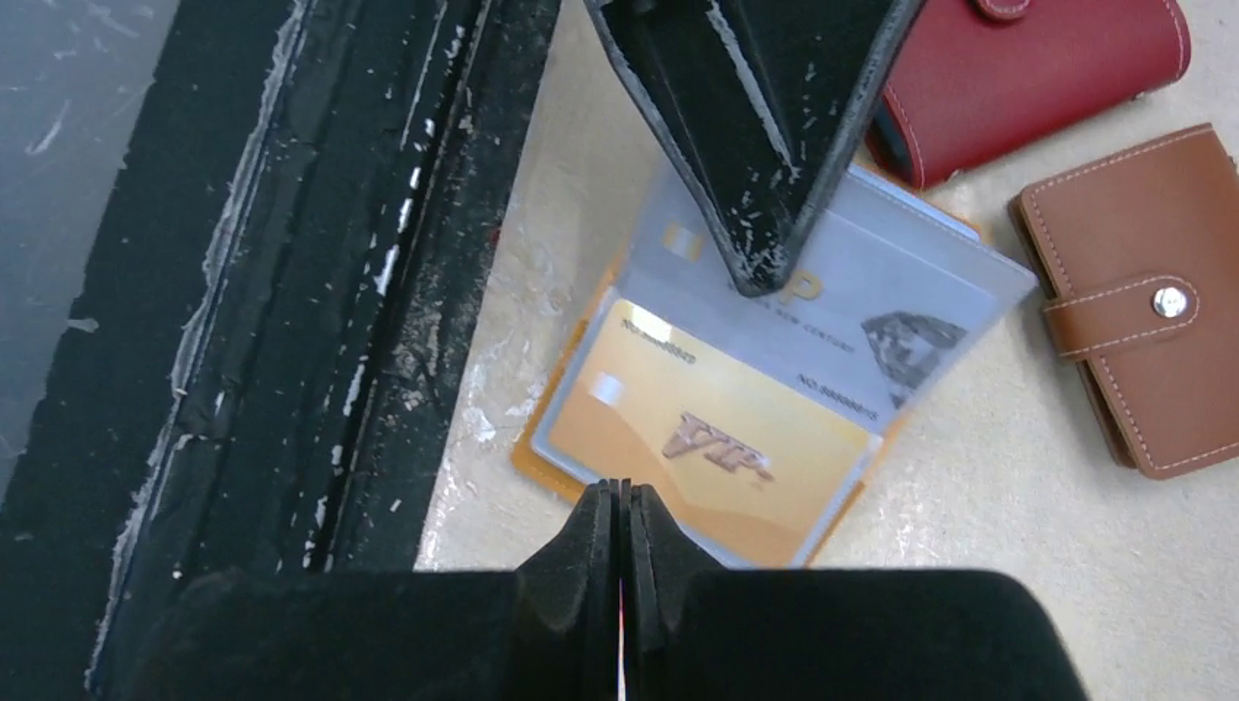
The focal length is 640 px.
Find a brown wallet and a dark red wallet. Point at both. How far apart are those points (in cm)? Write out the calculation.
Brown wallet: pixel (1128, 219), depth ~ 20.7 cm
Dark red wallet: pixel (1013, 66), depth ~ 21.4 cm
Gap across the image ~ 6.4 cm
Depth gap = 21.4 - 20.7 = 0.7 cm
Distance = sqrt(gap across the image**2 + depth gap**2) = sqrt(6.4**2 + 0.7**2) = 6.4 cm
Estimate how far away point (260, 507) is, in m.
0.23
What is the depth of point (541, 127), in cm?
24.1
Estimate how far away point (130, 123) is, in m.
0.24
